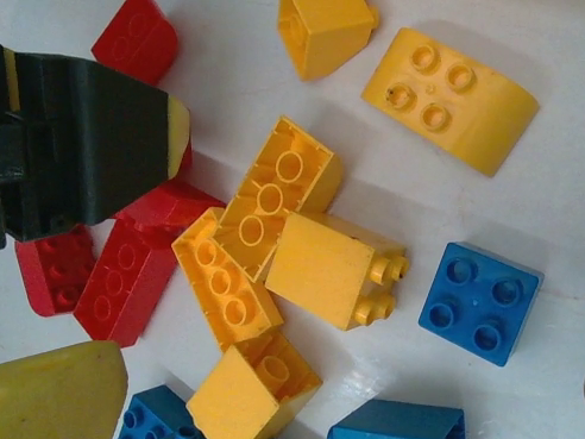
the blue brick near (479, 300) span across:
3.2 centimeters
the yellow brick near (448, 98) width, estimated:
3.1 centimeters
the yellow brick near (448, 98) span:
5.9 centimeters
